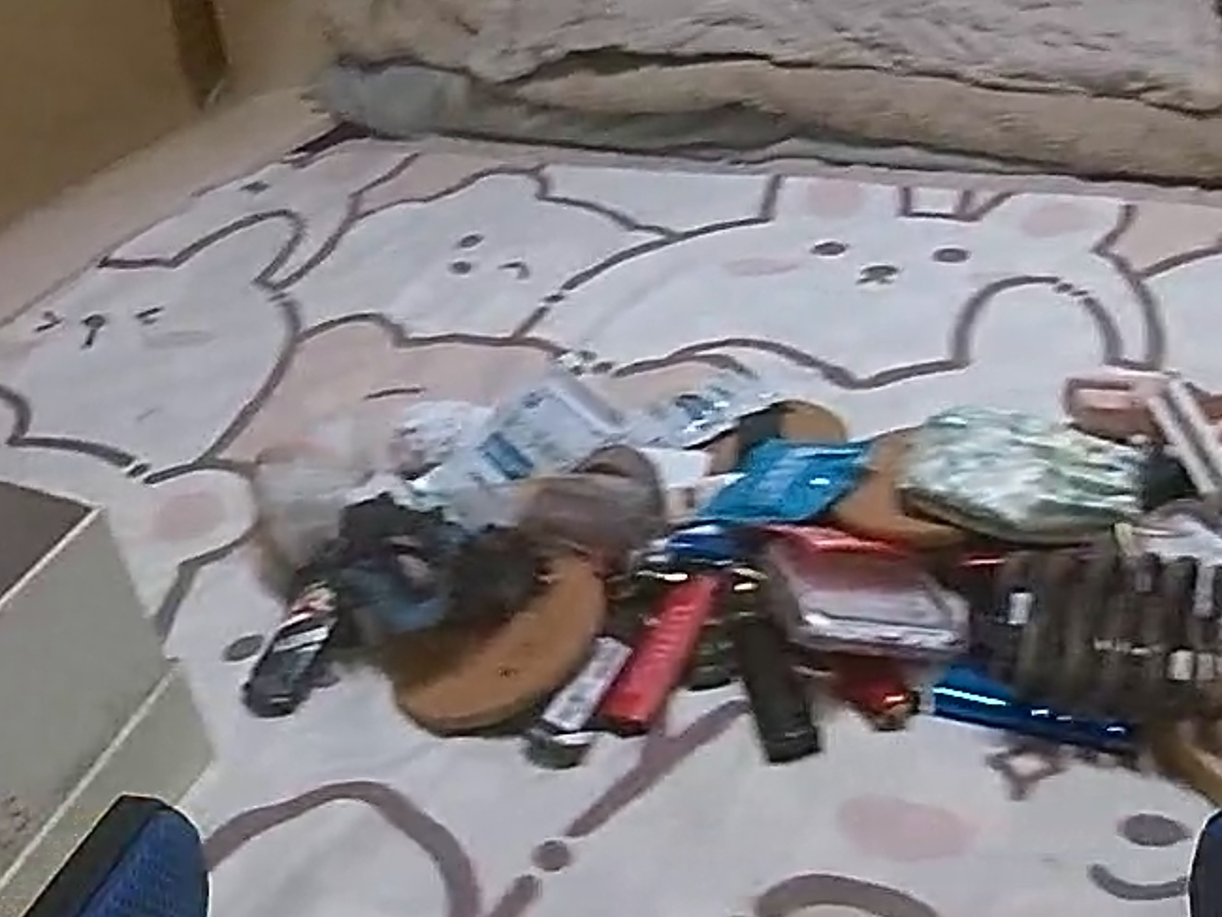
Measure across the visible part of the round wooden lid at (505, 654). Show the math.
Physical span: about 9.6 cm
Edges: (404, 711), (607, 597)
Span in pixels = sqrt((607 - 404)^2 + (711 - 597)^2) = 233 px
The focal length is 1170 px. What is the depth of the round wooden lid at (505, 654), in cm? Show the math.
Distance = focal length * physical span / span in pixels = 1170 * 9.6 / 233 = 48.2 cm
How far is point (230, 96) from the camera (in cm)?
124.7
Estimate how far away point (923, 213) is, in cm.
83.5
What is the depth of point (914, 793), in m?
0.395
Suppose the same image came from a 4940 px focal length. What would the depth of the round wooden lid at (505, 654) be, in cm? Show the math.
Distance = focal length * physical span / span in pixels = 4940 * 9.6 / 233 = 203.5 cm
